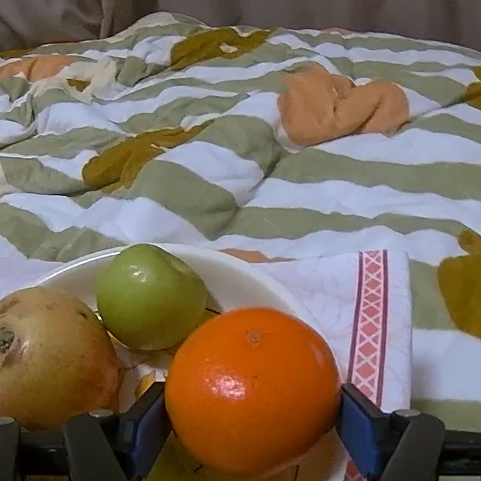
<question>Determine the physical width of the big orange at [251, 383]. In centimetres, please. No need to be exact.</question>
<answer>5 cm</answer>
<question>i need the depth for the striped blanket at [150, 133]
In centimetres, please. No need to be exact.</question>
<answer>72 cm</answer>
<question>Is the white bowl or the big orange at [251, 383] the nearer one?</question>
<answer>The big orange</answer>
